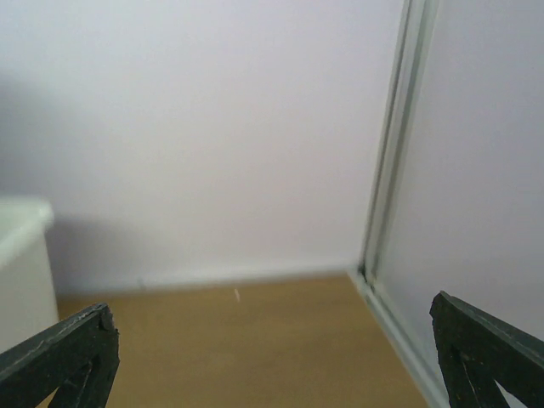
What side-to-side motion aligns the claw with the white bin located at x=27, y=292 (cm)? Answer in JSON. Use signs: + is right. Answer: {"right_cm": -23.4}
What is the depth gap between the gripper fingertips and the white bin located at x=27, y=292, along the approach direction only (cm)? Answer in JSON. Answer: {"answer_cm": 17.3}
